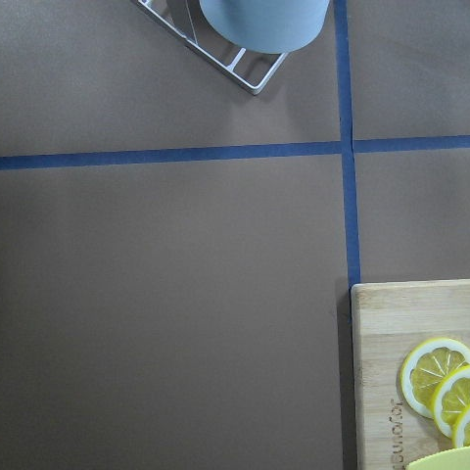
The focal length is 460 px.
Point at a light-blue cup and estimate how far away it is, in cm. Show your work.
Position in the image: (269, 26)
Opposite edges: (212, 26), (321, 26)
Apparent size = 321 - 212 = 109 px
Actual size: about 6.1 cm
Distance from the camera = focal length * actual size / apparent size = 460 * 6.1 / 109 = 25.7 cm
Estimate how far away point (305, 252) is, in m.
0.350
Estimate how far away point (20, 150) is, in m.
0.346
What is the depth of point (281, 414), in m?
0.347
